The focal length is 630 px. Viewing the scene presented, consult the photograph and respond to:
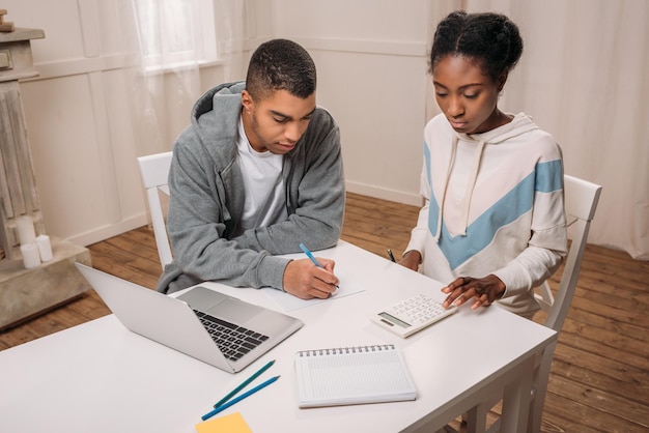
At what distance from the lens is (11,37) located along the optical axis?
7.57 feet

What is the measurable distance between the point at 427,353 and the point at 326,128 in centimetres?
70

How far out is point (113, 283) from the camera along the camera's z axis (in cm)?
104

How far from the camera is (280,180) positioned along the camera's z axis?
157cm

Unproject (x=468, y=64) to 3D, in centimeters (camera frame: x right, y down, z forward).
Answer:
(31, -33, 134)

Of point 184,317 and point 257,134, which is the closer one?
point 184,317

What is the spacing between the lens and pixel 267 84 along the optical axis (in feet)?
4.52

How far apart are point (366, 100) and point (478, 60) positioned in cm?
252

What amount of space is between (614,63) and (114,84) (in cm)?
241

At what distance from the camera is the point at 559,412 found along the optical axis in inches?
75.5

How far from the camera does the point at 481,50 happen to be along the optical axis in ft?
4.40

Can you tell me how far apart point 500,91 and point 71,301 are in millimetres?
2062

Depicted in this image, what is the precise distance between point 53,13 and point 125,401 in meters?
2.45

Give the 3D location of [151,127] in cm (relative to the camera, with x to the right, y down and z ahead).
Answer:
(-91, -47, 331)

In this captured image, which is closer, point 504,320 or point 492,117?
point 504,320

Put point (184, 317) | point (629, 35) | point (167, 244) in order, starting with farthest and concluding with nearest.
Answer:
point (629, 35), point (167, 244), point (184, 317)

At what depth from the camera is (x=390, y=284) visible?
4.32 ft

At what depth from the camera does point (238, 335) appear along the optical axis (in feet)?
3.68

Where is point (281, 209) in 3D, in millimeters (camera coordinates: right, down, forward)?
(-110, -17, 1611)

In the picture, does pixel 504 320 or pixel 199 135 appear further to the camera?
pixel 199 135

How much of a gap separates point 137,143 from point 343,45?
4.54 feet

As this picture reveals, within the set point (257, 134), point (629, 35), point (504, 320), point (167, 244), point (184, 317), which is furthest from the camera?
point (629, 35)

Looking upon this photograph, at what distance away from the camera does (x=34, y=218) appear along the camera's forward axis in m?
2.63
